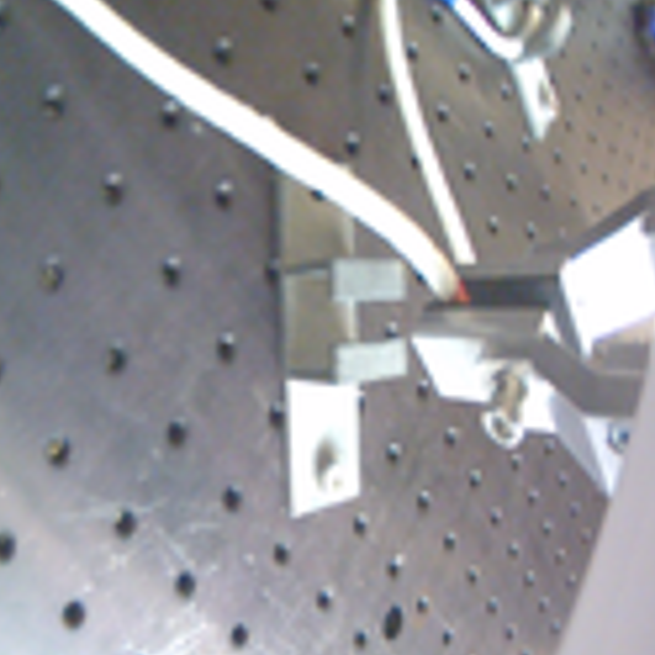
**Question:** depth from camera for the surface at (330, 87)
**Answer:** About 189 mm

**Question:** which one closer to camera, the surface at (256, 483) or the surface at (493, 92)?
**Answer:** The surface at (256, 483)

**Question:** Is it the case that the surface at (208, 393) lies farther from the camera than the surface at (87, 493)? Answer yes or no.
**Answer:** Yes

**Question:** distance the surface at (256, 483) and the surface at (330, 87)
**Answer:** About 105 mm

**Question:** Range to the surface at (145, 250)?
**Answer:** About 148 mm

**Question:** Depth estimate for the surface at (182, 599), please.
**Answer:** About 153 mm

